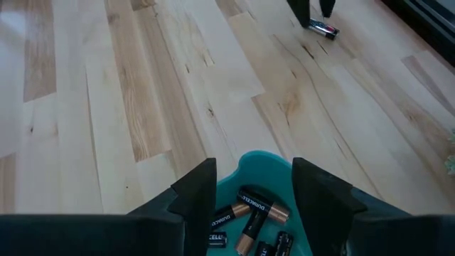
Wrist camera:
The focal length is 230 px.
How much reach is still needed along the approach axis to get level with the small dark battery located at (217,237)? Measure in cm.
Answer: 6.7 centimetres
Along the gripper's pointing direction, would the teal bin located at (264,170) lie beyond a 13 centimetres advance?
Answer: no
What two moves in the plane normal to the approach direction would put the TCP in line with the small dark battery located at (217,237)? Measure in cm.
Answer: 2.4 centimetres to the left, 11.2 centimetres down
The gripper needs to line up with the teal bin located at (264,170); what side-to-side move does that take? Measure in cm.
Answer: 1.7 centimetres to the right
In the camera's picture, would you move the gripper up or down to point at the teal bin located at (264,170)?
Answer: down
